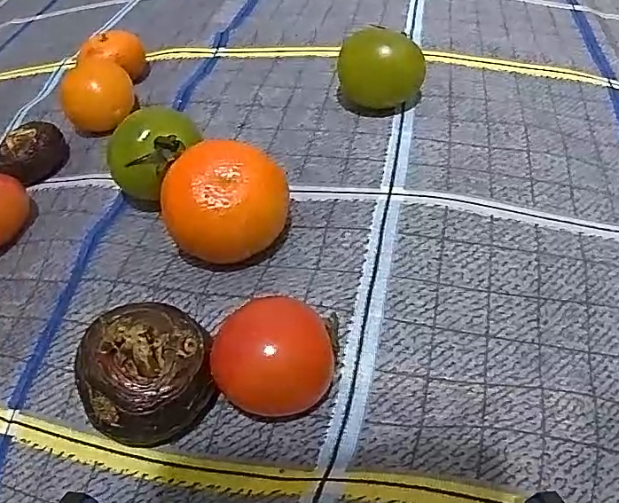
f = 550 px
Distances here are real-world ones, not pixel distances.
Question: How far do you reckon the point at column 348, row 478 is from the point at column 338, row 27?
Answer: 25.0 cm

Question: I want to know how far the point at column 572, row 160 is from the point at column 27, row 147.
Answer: 23.3 cm

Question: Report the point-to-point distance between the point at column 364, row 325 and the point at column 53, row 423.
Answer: 10.0 cm

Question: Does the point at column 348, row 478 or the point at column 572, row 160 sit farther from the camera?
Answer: The point at column 572, row 160

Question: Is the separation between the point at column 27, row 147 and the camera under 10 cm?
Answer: No

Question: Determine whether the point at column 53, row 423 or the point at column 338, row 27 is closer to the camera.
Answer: The point at column 53, row 423

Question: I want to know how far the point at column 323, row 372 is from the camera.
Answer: 13.3 cm

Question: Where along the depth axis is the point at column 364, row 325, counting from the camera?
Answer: 16.0 cm

